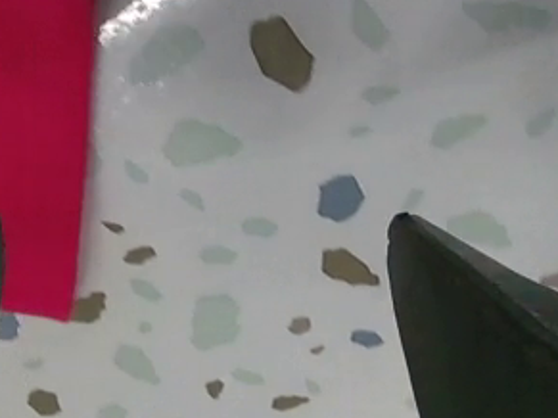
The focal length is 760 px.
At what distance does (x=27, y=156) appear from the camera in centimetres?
19.3

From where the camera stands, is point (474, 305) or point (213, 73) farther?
point (213, 73)

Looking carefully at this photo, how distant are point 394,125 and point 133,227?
77mm

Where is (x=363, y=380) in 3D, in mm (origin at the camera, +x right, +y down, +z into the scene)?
(26, 55, 251)

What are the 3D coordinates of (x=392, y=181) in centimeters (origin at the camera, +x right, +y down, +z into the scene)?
(2.8, -0.7, 19.5)

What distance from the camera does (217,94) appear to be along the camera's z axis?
17.9 centimetres

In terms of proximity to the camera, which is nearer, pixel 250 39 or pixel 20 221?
pixel 250 39

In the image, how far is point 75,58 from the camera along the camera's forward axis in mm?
173

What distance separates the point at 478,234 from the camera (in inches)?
8.12

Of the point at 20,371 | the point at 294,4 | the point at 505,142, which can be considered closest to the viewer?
the point at 294,4

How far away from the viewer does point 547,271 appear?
215mm

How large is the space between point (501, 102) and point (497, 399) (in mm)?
95

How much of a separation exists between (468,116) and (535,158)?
0.021 meters

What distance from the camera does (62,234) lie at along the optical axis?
21.0 cm

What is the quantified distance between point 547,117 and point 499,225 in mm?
35

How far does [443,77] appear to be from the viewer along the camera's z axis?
0.174 meters

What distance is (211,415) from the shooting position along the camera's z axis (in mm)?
268

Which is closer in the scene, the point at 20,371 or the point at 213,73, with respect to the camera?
the point at 213,73

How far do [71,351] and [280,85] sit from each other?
0.125 meters

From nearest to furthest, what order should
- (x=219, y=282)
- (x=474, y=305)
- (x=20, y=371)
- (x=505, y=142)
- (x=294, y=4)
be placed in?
(x=474, y=305), (x=294, y=4), (x=505, y=142), (x=219, y=282), (x=20, y=371)

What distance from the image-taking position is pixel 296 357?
244 mm

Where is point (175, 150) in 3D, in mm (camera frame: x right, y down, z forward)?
(-26, -15, 191)
